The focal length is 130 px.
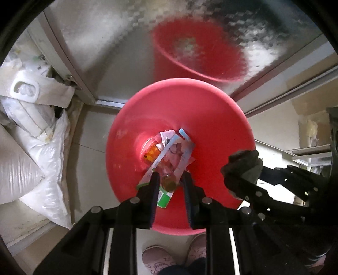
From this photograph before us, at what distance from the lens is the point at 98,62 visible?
0.145 meters

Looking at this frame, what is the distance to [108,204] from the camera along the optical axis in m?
0.258

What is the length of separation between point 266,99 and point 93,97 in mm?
365

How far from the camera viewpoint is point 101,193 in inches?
10.19

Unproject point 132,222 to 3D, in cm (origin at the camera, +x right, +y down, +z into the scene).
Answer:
(-2.1, 4.3, 5.8)

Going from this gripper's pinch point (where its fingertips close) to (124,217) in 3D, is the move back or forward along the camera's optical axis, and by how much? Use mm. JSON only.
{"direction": "back", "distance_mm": 71}

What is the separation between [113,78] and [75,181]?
0.256 m

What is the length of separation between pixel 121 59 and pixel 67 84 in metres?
0.146

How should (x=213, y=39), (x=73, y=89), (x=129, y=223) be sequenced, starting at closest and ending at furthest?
(x=129, y=223)
(x=213, y=39)
(x=73, y=89)

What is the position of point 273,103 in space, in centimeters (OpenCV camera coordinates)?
(17.5, -6.5, 16.1)

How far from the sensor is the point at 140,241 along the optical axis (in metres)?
0.257

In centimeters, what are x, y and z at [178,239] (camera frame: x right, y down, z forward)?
(2.2, 26.7, 27.7)

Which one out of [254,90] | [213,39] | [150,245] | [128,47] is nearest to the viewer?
[213,39]

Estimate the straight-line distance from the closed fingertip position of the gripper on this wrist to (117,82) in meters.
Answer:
0.188

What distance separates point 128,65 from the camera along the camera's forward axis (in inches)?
6.15

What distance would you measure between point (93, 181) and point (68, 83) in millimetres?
229

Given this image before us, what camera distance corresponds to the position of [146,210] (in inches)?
2.82

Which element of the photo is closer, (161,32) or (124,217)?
(124,217)

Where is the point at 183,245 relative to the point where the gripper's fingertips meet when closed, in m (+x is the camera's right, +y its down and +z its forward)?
(0.036, 0.257, 0.145)

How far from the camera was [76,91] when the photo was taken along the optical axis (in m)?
0.216

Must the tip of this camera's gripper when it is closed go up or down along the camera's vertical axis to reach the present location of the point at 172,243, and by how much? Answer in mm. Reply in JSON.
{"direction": "down", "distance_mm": 243}

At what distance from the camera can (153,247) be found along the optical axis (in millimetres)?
254

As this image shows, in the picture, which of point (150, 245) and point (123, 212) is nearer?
point (123, 212)

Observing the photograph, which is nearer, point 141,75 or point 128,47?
point 128,47

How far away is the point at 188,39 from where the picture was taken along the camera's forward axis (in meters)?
0.101

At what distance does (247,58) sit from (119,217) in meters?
0.186

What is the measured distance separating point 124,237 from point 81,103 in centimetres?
35.3
